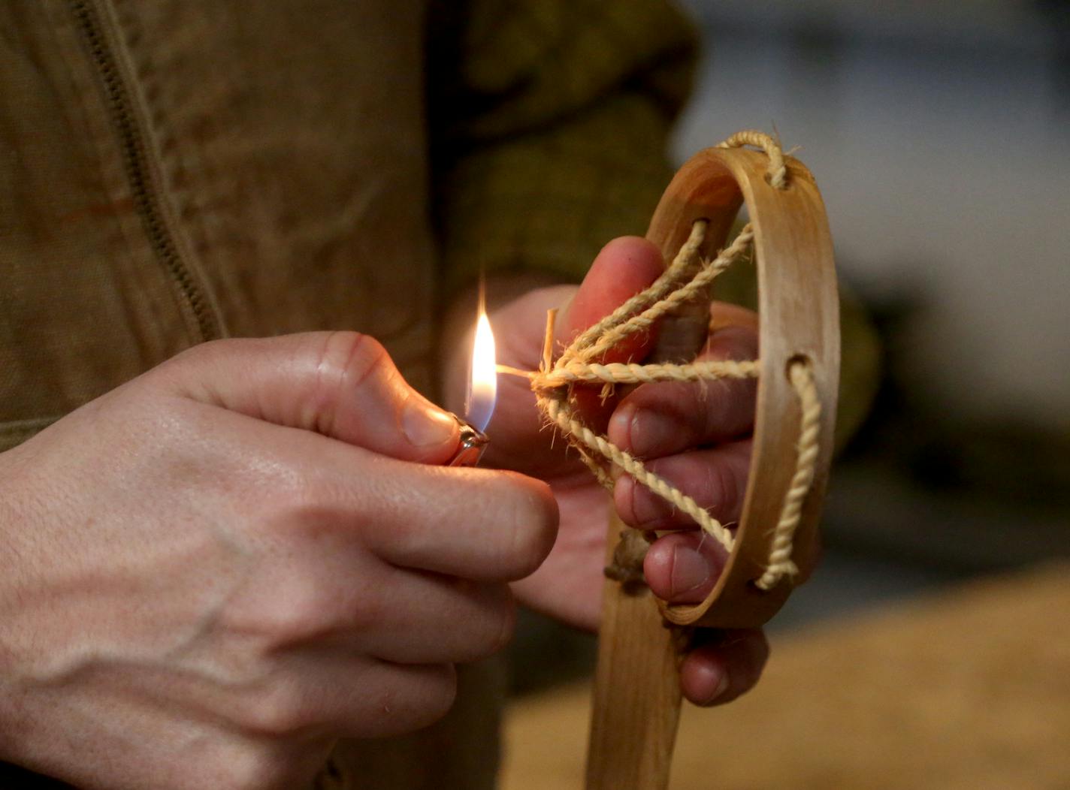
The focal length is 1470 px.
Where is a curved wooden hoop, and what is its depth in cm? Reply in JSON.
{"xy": [781, 345], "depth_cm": 33.4}
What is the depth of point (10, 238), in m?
0.381
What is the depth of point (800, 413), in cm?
33.6
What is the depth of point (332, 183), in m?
0.450
